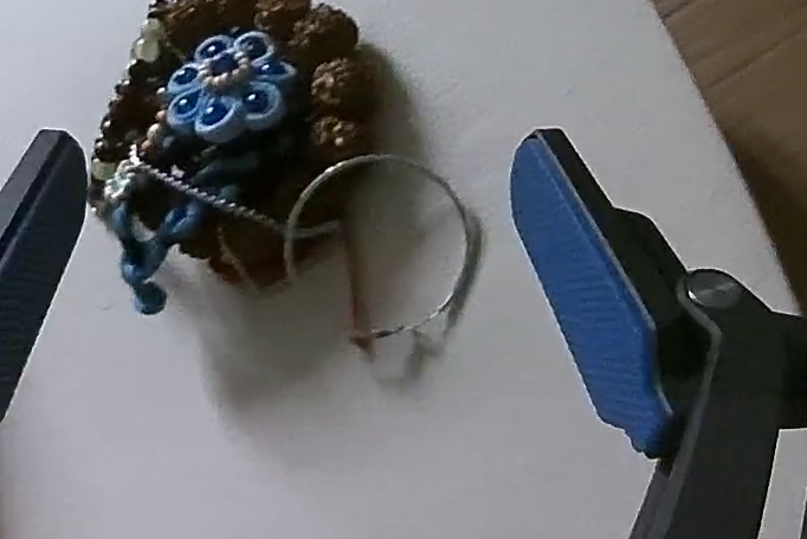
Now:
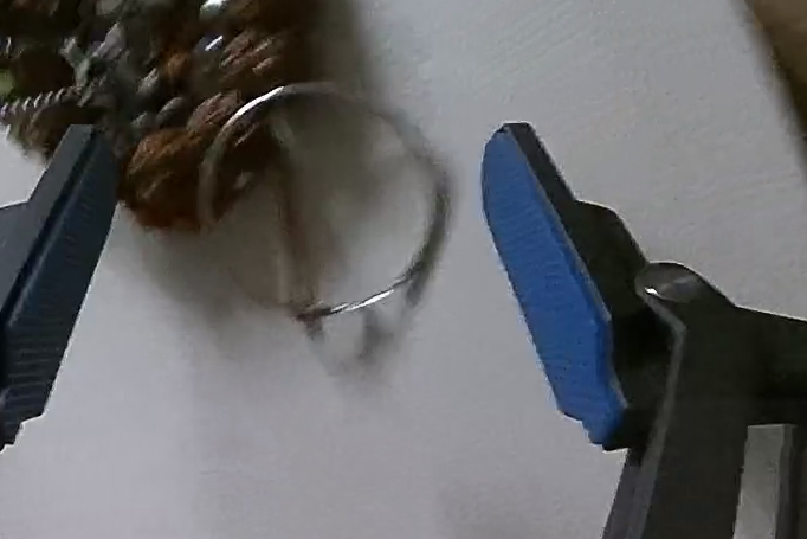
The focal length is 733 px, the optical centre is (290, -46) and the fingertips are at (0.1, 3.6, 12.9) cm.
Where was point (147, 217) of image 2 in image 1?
[229, 273]
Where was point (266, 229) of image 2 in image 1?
[334, 278]
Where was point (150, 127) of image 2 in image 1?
[241, 198]
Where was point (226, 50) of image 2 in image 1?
[308, 133]
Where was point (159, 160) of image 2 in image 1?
[252, 219]
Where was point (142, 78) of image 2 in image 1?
[234, 161]
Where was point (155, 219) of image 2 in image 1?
[236, 274]
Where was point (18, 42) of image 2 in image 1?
[130, 128]
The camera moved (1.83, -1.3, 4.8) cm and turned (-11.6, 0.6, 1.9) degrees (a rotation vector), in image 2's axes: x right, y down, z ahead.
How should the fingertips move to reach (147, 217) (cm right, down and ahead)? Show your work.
Match in image 1: (229, 273)
Lens distortion: too large to triangulate
Estimated depth ≈ 16.9 cm
Right of the camera ≈ -3.5 cm
Down from the camera ≈ 6.4 cm
Offset = (right, down, depth) - fingertips = (-3.5, 6.4, 16.9) - (0.1, 3.6, 12.9) = (-3.6, 2.8, 4.0) cm
Would closing now pinch that exact spot? no
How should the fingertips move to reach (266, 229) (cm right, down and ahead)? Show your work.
Match in image 1: (334, 278)
Lens distortion: too large to triangulate
Estimated depth ≈ 16.3 cm
Right of the camera ≈ -0.6 cm
Down from the camera ≈ 6.4 cm
Offset = (right, down, depth) - fingertips = (-0.6, 6.4, 16.3) - (0.1, 3.6, 12.9) = (-0.7, 2.8, 3.4) cm
Would closing now pinch that exact spot? no
